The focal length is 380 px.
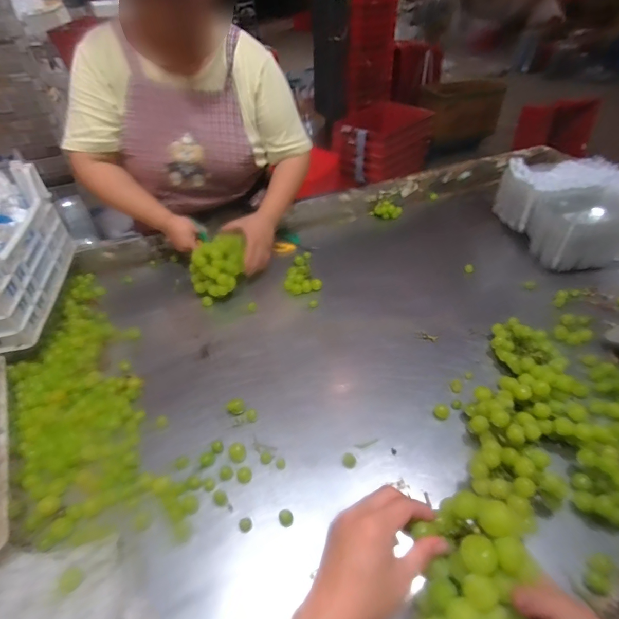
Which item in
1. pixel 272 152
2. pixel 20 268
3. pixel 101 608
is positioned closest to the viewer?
pixel 101 608

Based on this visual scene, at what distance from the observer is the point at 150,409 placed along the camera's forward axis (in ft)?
2.26

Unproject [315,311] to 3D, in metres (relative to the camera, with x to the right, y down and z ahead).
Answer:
(0.014, 0.005, 0.891)

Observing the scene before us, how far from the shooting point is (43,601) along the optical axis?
1.544 feet

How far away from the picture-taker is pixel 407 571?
298 millimetres

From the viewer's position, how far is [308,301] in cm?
91.7

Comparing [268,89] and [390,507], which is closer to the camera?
[390,507]

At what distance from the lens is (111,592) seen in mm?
490

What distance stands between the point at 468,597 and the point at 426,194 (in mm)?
1079

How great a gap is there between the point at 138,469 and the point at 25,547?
165 mm

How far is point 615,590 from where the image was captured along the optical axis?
486mm

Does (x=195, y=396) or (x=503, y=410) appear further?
(x=195, y=396)

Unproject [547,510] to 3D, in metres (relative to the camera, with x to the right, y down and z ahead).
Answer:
(0.345, 0.291, 0.549)

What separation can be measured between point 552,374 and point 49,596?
79.6 centimetres

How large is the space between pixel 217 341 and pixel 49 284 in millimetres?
402

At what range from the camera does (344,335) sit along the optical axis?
2.741 ft

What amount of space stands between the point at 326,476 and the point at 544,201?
806 mm

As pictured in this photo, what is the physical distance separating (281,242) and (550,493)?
85.2 centimetres

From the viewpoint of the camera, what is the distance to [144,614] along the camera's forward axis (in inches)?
19.17

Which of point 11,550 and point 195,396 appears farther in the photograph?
point 195,396

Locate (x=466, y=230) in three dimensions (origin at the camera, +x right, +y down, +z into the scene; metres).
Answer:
(0.477, -0.239, 1.150)

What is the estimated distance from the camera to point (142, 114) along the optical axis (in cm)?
85.6

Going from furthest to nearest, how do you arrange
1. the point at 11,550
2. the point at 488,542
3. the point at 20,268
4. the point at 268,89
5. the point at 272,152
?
1. the point at 272,152
2. the point at 268,89
3. the point at 20,268
4. the point at 11,550
5. the point at 488,542
